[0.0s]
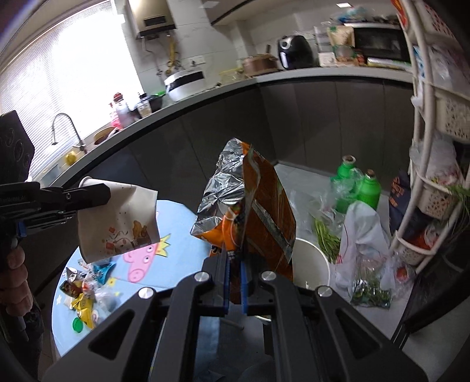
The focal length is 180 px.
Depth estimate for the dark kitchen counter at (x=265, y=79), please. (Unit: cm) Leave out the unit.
114.2
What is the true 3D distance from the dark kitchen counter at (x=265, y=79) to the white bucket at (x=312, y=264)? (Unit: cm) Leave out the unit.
128.6
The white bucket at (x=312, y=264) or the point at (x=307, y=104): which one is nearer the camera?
white bucket at (x=312, y=264)
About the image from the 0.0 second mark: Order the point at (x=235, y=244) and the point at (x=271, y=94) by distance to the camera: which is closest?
point at (x=235, y=244)
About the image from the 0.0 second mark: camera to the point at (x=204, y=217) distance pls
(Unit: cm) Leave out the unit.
11.2
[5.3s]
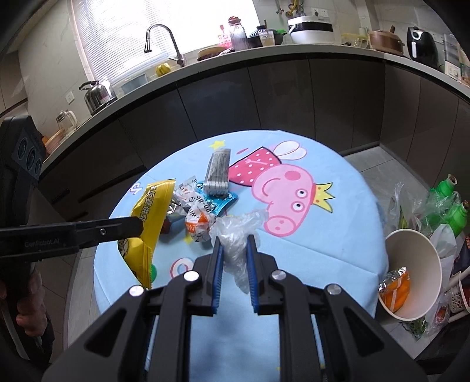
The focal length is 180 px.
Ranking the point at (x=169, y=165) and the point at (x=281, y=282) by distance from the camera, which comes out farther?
point at (x=169, y=165)
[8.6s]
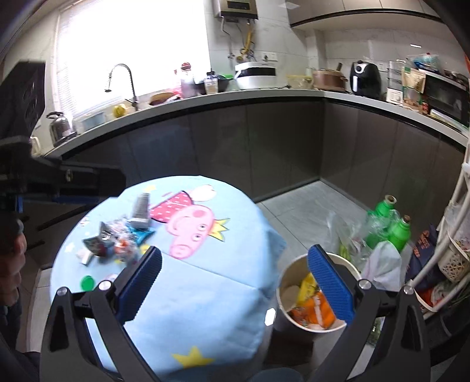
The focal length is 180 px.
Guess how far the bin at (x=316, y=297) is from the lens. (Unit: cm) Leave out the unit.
34.2
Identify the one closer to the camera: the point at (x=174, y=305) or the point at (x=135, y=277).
point at (x=135, y=277)
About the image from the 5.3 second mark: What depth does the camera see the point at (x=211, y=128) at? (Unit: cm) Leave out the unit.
87.8
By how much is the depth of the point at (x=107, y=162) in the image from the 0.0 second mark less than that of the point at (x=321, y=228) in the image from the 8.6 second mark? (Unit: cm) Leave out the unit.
30.0
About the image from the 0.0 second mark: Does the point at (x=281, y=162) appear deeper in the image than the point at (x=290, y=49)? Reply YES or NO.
YES.
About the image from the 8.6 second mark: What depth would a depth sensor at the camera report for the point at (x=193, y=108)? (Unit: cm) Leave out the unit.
86.9
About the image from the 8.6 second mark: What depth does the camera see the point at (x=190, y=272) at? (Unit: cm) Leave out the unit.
27.5
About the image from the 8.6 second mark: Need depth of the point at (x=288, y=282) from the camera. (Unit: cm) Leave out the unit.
40.7
